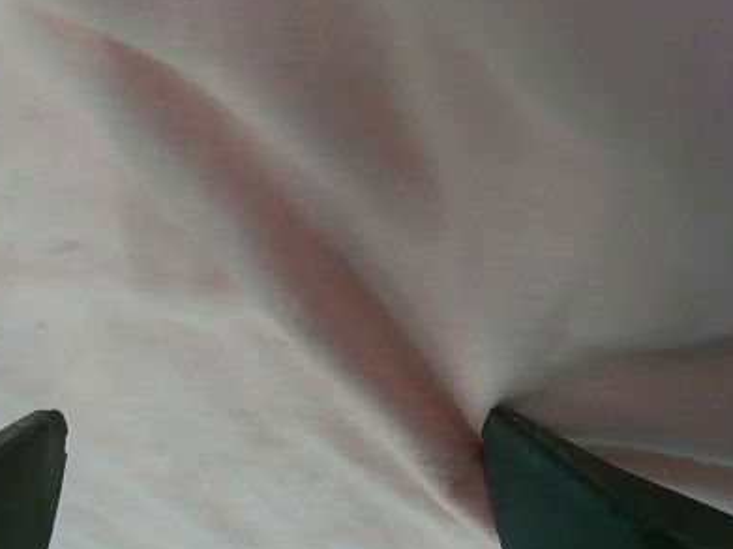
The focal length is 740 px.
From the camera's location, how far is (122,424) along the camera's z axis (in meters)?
0.22

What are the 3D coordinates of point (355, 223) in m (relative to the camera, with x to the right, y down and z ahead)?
(-0.002, -0.009, 0.135)

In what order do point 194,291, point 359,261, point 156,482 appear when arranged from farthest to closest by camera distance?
point 156,482
point 194,291
point 359,261

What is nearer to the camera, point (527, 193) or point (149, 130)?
point (527, 193)

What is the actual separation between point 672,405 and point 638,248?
0.03m

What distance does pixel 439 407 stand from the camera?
15.3 cm

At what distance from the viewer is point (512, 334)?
0.14 meters

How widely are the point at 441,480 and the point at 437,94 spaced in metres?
0.09

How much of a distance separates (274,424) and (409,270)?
0.07 m

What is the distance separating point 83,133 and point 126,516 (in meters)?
0.16

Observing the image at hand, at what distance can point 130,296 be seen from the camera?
17.8 centimetres

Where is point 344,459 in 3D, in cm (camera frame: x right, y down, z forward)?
(-0.6, 4.6, 17.9)

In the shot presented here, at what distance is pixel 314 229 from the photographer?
14.0cm

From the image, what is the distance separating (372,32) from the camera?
0.378ft

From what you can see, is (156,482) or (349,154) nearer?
(349,154)

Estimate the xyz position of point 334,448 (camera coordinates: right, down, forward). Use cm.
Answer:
(-0.8, 4.3, 17.8)

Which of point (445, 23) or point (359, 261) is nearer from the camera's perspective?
point (445, 23)

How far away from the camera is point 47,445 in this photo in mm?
129

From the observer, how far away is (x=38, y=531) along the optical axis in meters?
0.12

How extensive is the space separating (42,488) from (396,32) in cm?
9.8

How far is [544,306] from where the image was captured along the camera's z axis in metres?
0.13

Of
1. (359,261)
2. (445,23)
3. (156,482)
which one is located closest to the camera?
(445,23)
